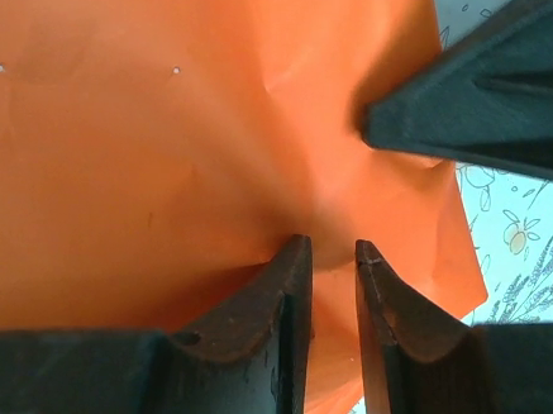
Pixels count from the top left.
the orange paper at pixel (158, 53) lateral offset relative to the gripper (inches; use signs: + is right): -1.6
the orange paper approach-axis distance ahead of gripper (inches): 0.6
